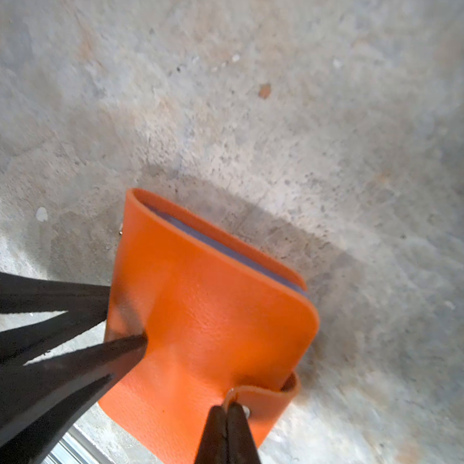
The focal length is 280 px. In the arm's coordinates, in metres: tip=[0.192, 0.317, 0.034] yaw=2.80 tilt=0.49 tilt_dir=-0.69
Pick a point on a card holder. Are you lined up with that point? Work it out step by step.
Card holder: at (215, 308)
Where the gripper would land: (227, 404)
Gap right in the picture ~ -0.005 m
Gap up in the picture ~ 0.034 m
Picture right, in the arm's axes = (cos(yaw), sin(yaw)) = (cos(2.80), sin(2.80)) = (-0.942, 0.335)
Picture up, in the arm's axes = (-sin(yaw), cos(yaw)) = (-0.335, -0.942)
Move = gap right * picture right + gap up * picture up = -0.005 * (-0.942, 0.335) + 0.034 * (-0.335, -0.942) = (-0.007, -0.034) m
Goal = tip + move = (0.192, 0.317) + (-0.007, -0.034) = (0.185, 0.283) m
Distance to move = sqrt((-0.007)**2 + (-0.034)**2) = 0.035 m
Lined up (within 0.02 m)? 0.035 >= 0.02, so no
